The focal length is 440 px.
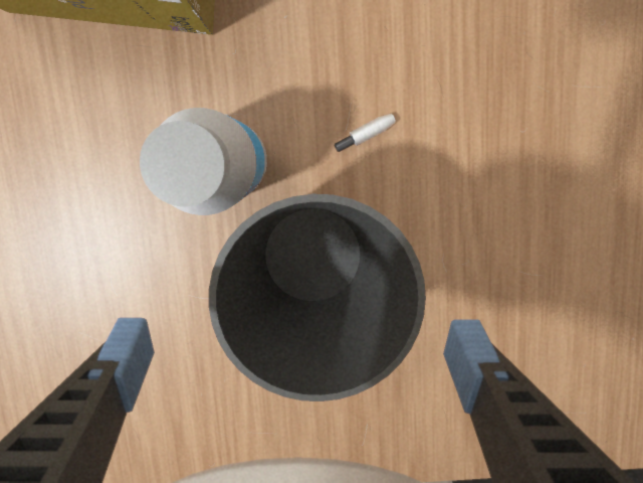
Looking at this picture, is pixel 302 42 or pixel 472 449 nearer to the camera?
pixel 302 42

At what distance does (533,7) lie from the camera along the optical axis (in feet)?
0.787

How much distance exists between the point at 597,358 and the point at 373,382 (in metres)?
0.180

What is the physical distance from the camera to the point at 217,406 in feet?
0.913

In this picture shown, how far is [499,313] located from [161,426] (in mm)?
226

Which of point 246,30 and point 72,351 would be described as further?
point 72,351

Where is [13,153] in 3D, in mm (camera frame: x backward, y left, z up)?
(-242, 176, 50)

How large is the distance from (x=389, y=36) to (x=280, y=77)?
6.3cm

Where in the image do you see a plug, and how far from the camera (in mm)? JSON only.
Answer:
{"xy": [366, 132], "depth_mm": 240}

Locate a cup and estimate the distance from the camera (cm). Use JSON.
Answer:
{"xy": [316, 297], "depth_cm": 26.3}

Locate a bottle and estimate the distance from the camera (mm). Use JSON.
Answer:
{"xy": [202, 161], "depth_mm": 153}

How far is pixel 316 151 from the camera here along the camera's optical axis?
25.0 centimetres

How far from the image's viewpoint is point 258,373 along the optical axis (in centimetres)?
18.4

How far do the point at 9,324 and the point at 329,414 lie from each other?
20.7 centimetres

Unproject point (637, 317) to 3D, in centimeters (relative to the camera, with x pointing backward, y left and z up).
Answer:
(-27.8, -19.3, -4.7)

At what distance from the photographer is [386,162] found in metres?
0.253

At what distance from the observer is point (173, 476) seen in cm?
28.7

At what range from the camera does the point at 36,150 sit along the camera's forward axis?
0.243 m

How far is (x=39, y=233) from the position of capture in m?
0.252

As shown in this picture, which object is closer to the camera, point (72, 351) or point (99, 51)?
point (99, 51)
